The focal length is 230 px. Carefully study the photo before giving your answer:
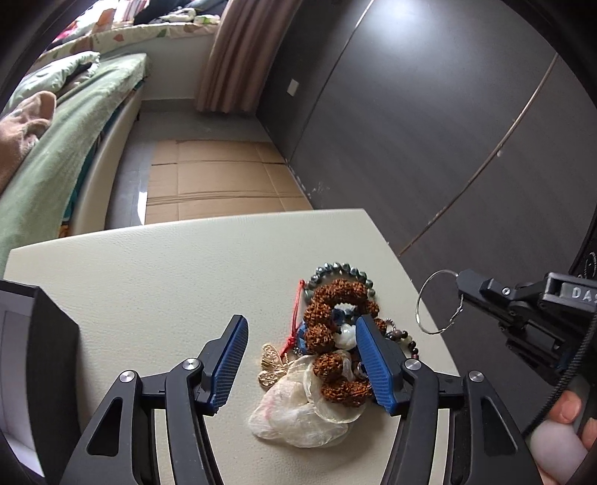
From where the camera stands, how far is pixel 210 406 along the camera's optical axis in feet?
0.18

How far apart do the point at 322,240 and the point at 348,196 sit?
2.039 feet

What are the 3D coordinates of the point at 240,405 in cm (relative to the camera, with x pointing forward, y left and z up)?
(12.5, 3.9, -9.5)

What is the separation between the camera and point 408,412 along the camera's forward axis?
0.05 m

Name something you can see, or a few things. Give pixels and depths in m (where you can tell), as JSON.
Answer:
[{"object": "black box", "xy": [34, 354]}, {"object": "thin silver hoop", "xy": [438, 302]}, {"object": "table", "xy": [149, 269], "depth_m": 0.152}]

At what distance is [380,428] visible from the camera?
5.57 inches

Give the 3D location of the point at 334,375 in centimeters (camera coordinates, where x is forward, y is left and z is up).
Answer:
(12.5, -2.1, -7.0)

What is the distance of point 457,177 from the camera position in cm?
45.3

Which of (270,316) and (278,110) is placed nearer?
(270,316)

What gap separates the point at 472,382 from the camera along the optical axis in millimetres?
54

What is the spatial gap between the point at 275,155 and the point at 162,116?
820mm

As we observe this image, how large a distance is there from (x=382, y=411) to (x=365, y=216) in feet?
0.75

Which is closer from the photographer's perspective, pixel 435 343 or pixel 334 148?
pixel 435 343

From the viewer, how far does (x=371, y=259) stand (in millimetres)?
247

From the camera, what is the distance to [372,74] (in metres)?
0.58

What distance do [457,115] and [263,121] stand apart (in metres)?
1.25

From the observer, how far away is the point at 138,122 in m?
0.94

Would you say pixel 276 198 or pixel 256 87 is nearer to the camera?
pixel 276 198
